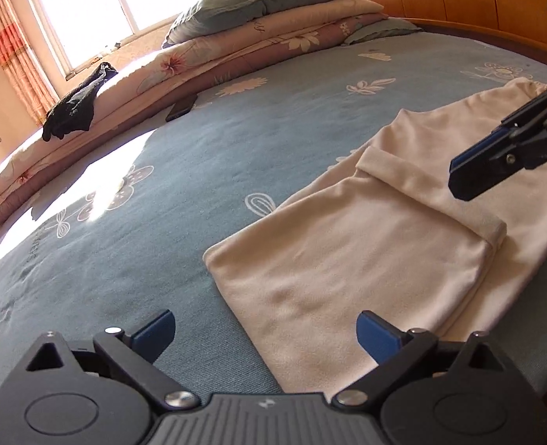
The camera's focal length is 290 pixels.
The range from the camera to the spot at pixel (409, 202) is 232 millimeters.
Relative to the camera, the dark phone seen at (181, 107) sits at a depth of 788 millimeters.
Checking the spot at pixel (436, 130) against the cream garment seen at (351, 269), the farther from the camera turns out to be the spot at pixel (436, 130).
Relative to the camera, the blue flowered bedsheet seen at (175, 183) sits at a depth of 421 millimeters.
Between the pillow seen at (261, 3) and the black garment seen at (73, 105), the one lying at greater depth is the pillow.
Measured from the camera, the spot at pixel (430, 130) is 331 millimeters away.
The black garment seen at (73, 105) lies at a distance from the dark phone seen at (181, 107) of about 355 millimeters.
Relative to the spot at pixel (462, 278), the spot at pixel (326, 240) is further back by 62 millimeters.
